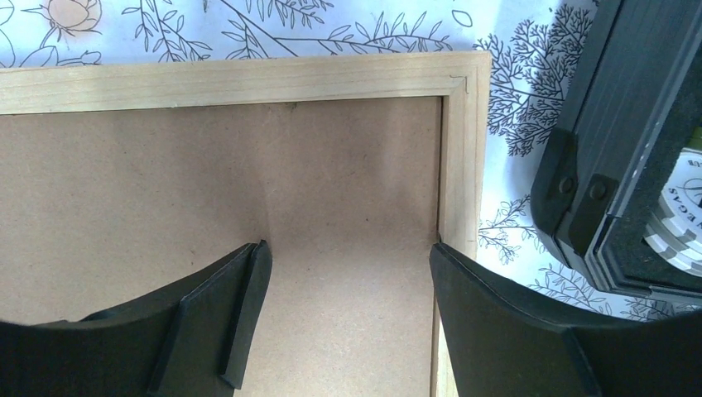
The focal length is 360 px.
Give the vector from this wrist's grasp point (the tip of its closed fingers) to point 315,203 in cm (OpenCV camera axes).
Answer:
(-1.3, -1.8, 0.0)

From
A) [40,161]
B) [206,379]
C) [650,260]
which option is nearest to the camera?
[206,379]

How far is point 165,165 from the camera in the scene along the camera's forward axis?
14.1cm

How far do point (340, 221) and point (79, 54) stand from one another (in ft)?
0.384

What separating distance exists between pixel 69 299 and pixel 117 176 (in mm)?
62

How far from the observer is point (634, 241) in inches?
4.46

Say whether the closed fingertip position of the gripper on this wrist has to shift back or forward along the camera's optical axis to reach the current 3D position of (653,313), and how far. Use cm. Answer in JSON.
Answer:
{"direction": "forward", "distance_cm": 3.5}

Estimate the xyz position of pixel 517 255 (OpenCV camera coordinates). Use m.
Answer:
(0.078, 0.025, 0.169)

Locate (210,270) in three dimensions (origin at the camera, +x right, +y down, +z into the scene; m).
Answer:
(-0.043, 0.020, 0.106)

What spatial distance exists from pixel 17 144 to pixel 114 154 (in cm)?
3.6

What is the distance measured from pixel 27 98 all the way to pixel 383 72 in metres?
0.130

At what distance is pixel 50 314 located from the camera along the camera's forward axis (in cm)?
15.5

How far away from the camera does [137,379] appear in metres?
0.062

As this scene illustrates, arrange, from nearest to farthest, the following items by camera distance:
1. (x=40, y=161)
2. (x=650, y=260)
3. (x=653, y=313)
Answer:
(x=650, y=260) < (x=40, y=161) < (x=653, y=313)

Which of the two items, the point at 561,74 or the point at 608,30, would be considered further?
the point at 561,74

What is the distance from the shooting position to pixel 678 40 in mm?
94

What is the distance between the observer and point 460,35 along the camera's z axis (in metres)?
0.136

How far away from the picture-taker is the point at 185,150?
14.0cm

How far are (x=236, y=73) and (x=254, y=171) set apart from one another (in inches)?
1.49

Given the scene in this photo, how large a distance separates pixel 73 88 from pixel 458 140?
0.144m

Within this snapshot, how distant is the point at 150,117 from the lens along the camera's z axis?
135 mm

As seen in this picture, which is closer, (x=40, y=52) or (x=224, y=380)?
(x=224, y=380)

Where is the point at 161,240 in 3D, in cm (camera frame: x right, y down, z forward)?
(-8.0, 1.6, 14.9)

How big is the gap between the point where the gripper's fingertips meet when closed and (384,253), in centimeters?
1.9

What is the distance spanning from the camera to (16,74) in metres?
0.126

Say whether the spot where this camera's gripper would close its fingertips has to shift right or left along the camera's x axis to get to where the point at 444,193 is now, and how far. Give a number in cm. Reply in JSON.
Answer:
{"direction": "right", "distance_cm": 4.0}
